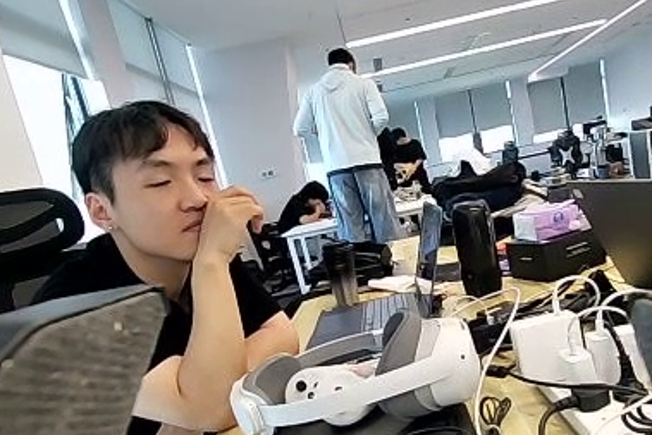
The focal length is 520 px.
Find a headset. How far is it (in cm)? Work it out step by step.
Pixel: (425, 373)
Edge pixels: (238, 421), (472, 343)
Span in the image = √((472 − 238)² + (421 − 343)²) = 247 px
Real span ≈ 27.3 cm
Distance from the camera = focal length × real span ÷ span in the image = 520 × 27.3 ÷ 247 = 57.5 cm
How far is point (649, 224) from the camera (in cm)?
76.8
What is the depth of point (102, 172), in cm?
71.8
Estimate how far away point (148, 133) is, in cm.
71.8
